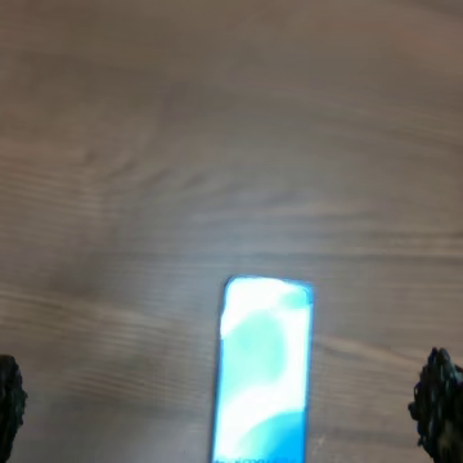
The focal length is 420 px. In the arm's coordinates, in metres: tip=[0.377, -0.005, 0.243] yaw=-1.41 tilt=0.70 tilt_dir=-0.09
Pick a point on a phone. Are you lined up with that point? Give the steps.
Phone: at (261, 392)
Where the gripper would land if lowered straight down: (160, 340)
Gap right in the picture: about 0.082 m
Gap up in the picture: about -0.041 m
Picture right, in the arm's axes = (cos(yaw), sin(yaw)) = (cos(-1.41), sin(-1.41)) = (0.160, -0.987)
Picture up, in the arm's axes = (-sin(yaw), cos(yaw)) = (0.987, 0.160)
Move = gap right * picture right + gap up * picture up = 0.082 * (0.160, -0.987) + (-0.041) * (0.987, 0.160) = (-0.027, -0.087) m
Target = tip + move = (0.377, -0.005) + (-0.027, -0.087) = (0.350, -0.092) m
Length of the move = sqrt((-0.027)^2 + (-0.087)^2) = 0.091 m
Lined up (within 0.02 m)? 0.091 >= 0.02, so no
